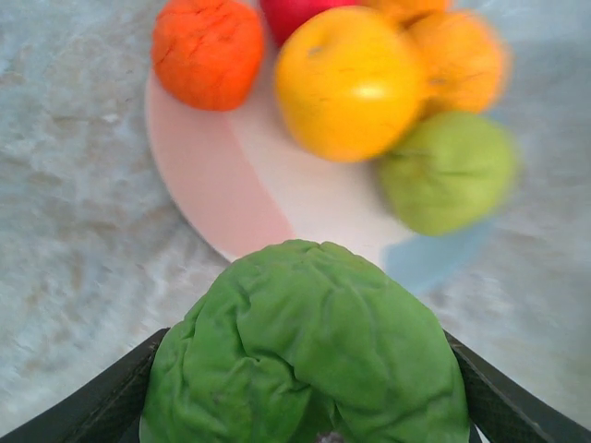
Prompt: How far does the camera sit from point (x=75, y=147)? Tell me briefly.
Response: Point (x=75, y=147) sits 20.4 centimetres from the camera.

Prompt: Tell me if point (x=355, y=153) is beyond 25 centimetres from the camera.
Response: No

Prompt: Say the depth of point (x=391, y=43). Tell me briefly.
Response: Point (x=391, y=43) has a depth from the camera of 17.3 centimetres.

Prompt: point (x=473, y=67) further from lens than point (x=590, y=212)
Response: No

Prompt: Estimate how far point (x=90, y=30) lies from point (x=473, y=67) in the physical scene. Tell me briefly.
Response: The distance of point (x=473, y=67) from point (x=90, y=30) is about 23.4 centimetres.

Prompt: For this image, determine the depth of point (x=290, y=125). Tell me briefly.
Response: The distance from the camera to point (x=290, y=125) is 19.5 centimetres.

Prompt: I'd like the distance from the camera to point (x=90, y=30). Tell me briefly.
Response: The distance between the lens and point (x=90, y=30) is 22.3 centimetres.

